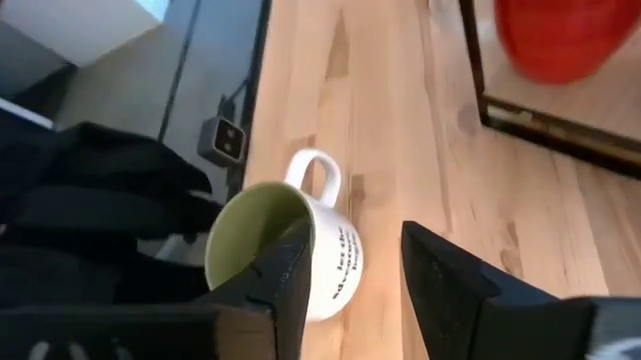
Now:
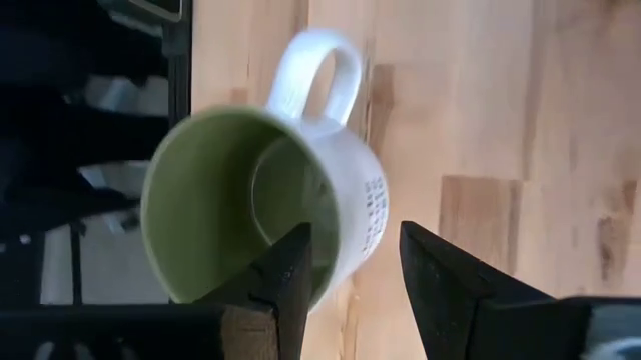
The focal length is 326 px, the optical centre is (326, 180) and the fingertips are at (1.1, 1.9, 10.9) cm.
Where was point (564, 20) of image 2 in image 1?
[451, 141]
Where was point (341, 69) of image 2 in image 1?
[328, 175]
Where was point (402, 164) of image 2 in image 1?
[372, 233]
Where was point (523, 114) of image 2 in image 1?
[440, 191]
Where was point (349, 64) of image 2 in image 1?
[332, 170]
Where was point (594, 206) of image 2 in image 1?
[494, 243]
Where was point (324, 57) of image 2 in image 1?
[313, 159]
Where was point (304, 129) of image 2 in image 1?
[305, 195]
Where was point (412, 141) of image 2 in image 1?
[377, 217]
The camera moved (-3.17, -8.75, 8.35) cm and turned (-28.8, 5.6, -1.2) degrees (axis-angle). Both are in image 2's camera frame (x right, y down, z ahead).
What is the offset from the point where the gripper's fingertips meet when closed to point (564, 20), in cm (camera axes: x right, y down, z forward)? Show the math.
Match in image 1: (451, 141)
Lens distortion: small
Without the rotation = (451, 141) rotated by (28.8, -5.6, 1.2) degrees = (440, -45)
Shift in x = 440 - 564 = -124 px
Pixels from centre = 440 - 326 = 114 px
Depth = (focal length * move right - pixels from centre * move ahead) / shift = (326 * (-3.17) - 114 * 8.35) / (-124) = (-1033.42 - 951.9) / (-124) = -1985.32 / (-124) = 16.0 cm
Right of the camera: about 11.8 cm
Down from the camera: about -8.0 cm
From the fingertips = (right, down, depth) - fingertips = (11.8, -8.0, 16.0) - (1.1, 1.9, 10.9) = (10.7, -9.9, 5.1) cm
Would the fingertips close on that exact spot? no
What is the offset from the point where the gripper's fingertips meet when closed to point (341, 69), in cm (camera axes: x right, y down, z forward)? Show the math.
Match in image 1: (328, 175)
Lens distortion: small
Without the rotation = (328, 175) rotated by (28.8, -5.6, 1.2) degrees = (295, -7)
Shift in y = -7 - 69 = -76 px
Pixels from centre = -7 - 180 = -187 px
Depth = (focal length * move down - pixels from centre * move ahead) / shift = (326 * (-8.75) - (-187) * 8.35) / (-76) = (-2852.5 - (-1561.45)) / (-76) = -1291.05 / (-76) = 17.0 cm
Right of the camera = (x - centre x) * depth / focal length = (341 - 326) * 17.0 / 326 = 0.8 cm
Down from the camera = (y - centre y) * depth / focal length = (69 - 180) * 17.0 / 326 = -5.8 cm
From the fingertips = (right, down, depth) - fingertips = (0.8, -5.8, 17.0) - (1.1, 1.9, 10.9) = (-0.3, -7.7, 6.1) cm
Would the fingertips close on that exact spot? no
